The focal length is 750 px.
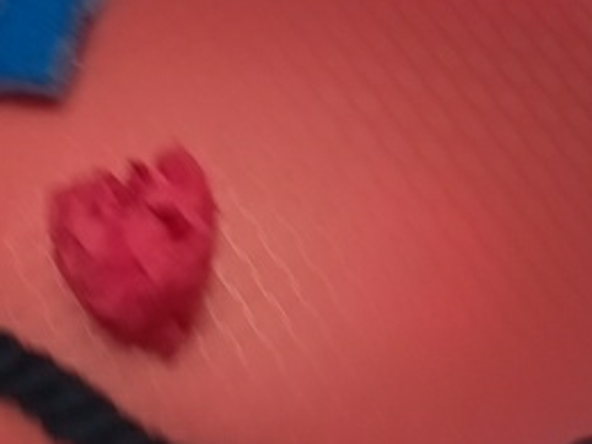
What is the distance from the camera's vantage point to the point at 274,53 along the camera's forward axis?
0.243 m

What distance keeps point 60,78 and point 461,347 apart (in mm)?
143

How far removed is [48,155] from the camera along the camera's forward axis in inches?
8.86

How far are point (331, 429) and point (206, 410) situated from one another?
0.036 meters

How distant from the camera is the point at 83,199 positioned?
0.618 feet

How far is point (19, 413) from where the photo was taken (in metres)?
0.204

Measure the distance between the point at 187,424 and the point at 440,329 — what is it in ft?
0.260

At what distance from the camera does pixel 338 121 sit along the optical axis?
23.9 centimetres

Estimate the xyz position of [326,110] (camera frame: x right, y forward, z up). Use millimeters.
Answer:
(10, 240, 35)

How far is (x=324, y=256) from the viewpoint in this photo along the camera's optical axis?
8.97 inches

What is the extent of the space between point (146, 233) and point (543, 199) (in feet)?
0.420

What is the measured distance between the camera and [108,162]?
227 millimetres

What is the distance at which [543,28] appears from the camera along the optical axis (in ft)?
0.845

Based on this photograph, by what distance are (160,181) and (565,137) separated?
13.1 cm

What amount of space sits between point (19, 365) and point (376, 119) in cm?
13.1

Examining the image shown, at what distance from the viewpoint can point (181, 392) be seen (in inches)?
8.36

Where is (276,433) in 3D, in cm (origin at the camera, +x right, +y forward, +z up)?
(-0.5, 21.3, -6.0)

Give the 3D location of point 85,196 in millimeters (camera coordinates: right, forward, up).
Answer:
(-54, 189, 7)
